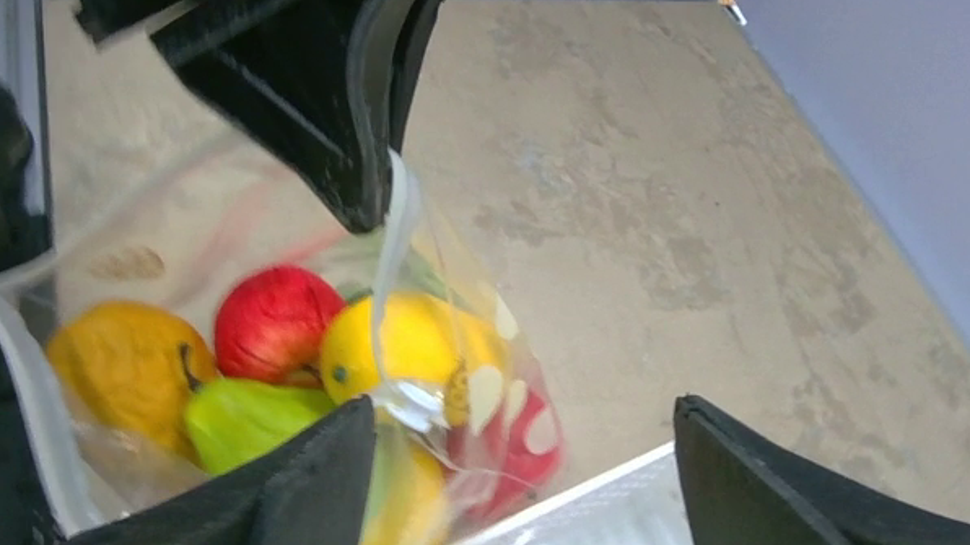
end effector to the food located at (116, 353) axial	90 millimetres
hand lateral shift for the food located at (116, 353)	171 millimetres to the left
